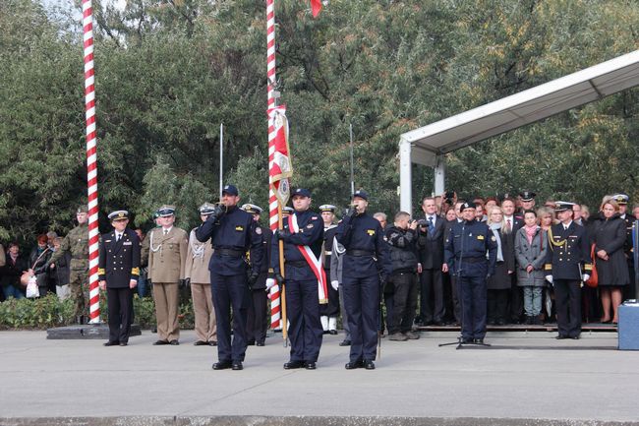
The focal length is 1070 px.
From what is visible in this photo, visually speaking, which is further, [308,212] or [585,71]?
[585,71]

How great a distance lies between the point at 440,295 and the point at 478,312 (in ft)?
6.61

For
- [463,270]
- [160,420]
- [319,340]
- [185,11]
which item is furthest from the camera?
[185,11]

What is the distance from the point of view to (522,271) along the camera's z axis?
635 inches

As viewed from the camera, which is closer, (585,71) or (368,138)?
(585,71)

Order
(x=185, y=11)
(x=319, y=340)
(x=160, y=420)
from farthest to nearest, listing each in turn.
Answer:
(x=185, y=11)
(x=319, y=340)
(x=160, y=420)

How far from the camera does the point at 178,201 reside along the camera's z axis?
1009 inches

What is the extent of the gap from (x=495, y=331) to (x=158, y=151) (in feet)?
46.0

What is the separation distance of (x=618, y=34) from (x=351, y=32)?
24.3ft

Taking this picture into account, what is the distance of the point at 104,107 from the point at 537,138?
1091 centimetres

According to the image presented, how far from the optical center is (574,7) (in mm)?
29594

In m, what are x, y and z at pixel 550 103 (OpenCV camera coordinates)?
(3.56, -1.68, 16.58)

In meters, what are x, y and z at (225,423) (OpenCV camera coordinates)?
(-0.77, 1.72, 8.80)

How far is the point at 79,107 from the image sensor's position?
26.1 m

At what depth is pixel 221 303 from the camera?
12.4 metres

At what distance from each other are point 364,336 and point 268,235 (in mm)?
4289

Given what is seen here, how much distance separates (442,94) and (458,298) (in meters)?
11.5

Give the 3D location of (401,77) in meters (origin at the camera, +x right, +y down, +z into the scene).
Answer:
(1.95, -3.22, 25.45)

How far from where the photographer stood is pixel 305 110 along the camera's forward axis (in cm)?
2745

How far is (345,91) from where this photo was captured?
26.7 metres

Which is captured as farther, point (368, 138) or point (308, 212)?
point (368, 138)

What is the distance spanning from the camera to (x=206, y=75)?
27.3m

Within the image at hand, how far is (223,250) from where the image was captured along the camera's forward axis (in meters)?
12.4
